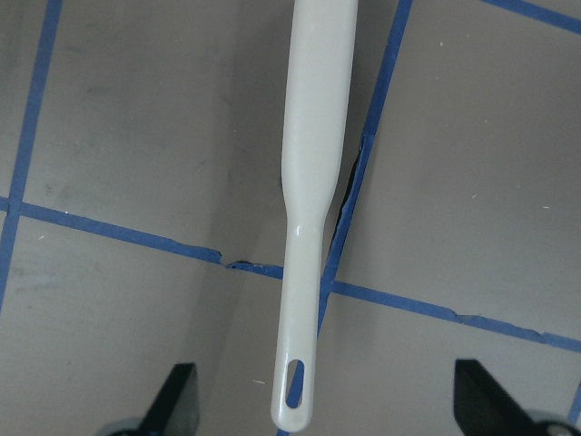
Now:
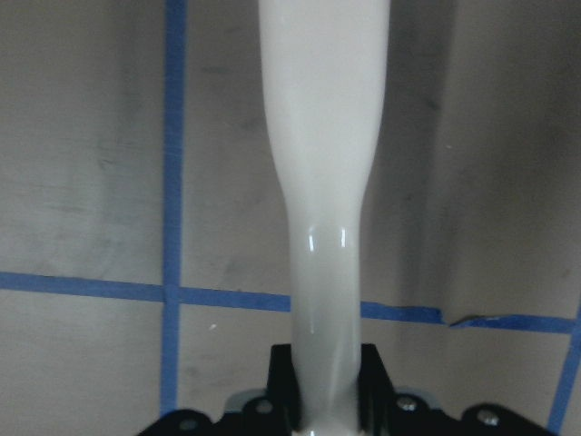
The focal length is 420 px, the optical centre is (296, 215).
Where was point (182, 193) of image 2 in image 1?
[35, 130]
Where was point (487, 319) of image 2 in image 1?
[254, 266]
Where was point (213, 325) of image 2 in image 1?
[42, 236]
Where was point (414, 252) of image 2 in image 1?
[203, 204]
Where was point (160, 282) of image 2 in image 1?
[7, 196]
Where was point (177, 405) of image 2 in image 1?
[3, 299]
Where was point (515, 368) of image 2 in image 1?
[273, 310]
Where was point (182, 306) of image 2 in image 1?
[20, 217]
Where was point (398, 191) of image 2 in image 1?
[194, 156]
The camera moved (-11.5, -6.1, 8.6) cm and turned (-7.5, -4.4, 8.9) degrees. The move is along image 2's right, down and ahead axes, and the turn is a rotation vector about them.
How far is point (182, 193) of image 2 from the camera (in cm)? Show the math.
In image 1: (35, 130)
Lens distortion: small
With the camera's turn undone = (35, 130) rotated by (7.5, 4.4, -8.9) degrees = (57, 115)
Disparity in x = 57 − 182 = -125 px
Pixels from centre = 57 − 296 = -239 px
Depth = (focal length × move right − pixels from centre × move ahead) ÷ disparity = (420 × (-11.5) − (-239) × 8.6) ÷ (-125) = (-4830 − (-2055.4)) ÷ (-125) = -2774.6 ÷ (-125) = 22.2 cm
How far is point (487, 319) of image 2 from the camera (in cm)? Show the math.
In image 1: (254, 266)
Lens distortion: small
With the camera's turn undone = (254, 266) rotated by (7.5, 4.4, -8.9) degrees = (291, 214)
Disparity in x = 291 − 487 = -196 px
Pixels from centre = 291 − 296 = -5 px
Depth = (focal length × move right − pixels from centre × move ahead) ÷ disparity = (420 × (-11.5) − (-5) × 8.6) ÷ (-196) = (-4830 − (-43)) ÷ (-196) = -4787 ÷ (-196) = 24.4 cm
